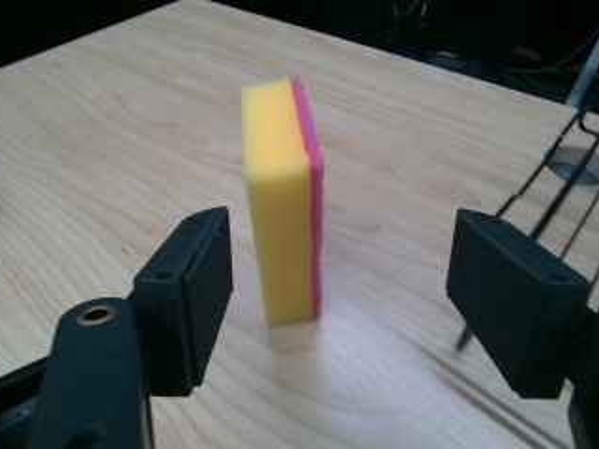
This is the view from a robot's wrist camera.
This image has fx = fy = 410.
the sponge grasp width (cm): 3
camera depth of the sponge (cm): 16
longest extent of the sponge (cm): 12
